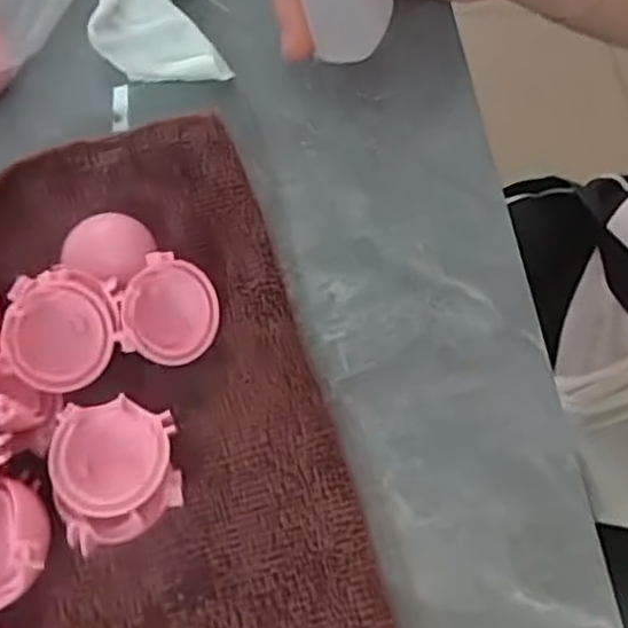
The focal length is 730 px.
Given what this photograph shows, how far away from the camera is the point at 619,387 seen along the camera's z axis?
354 mm

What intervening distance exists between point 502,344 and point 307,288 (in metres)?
0.065

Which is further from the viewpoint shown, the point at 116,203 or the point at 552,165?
the point at 552,165

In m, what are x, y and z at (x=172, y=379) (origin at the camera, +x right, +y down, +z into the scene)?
(-0.042, 0.019, 0.217)

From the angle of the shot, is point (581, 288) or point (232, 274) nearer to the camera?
point (232, 274)

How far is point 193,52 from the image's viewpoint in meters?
0.258

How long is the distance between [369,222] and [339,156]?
0.092 ft

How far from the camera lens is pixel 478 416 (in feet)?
0.756

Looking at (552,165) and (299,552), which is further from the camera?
(552,165)

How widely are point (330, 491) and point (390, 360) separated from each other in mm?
46

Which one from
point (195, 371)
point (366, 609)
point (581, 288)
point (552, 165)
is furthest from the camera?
point (552, 165)

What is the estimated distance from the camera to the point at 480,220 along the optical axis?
0.255 m

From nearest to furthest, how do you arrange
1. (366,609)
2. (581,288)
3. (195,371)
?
(366,609)
(195,371)
(581,288)

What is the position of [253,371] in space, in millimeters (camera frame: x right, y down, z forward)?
(-18, 17, 220)

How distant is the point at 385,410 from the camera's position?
228 millimetres

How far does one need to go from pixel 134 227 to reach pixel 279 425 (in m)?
0.077

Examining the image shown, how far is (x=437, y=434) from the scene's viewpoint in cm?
22.7

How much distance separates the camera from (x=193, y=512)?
205 millimetres

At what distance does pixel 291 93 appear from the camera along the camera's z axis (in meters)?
0.266

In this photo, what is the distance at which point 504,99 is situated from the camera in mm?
728

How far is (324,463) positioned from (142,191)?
103 mm

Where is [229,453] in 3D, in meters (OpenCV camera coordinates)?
(-0.024, 0.038, 0.209)
